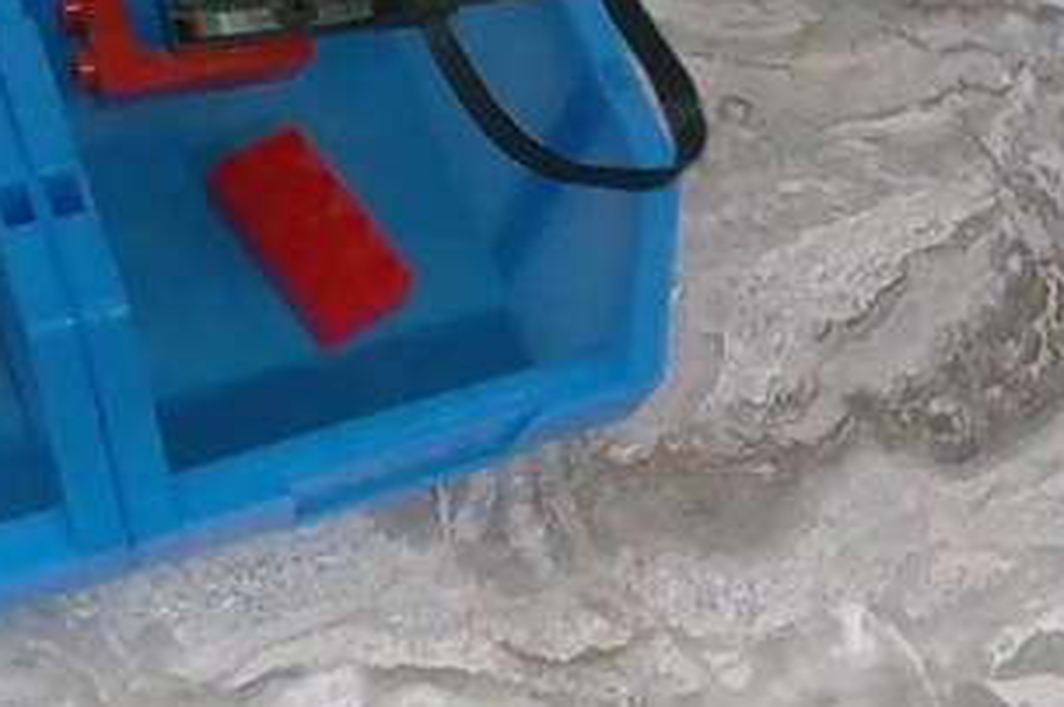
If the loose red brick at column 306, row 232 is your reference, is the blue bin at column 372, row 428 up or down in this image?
down

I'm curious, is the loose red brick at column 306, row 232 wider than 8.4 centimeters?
no

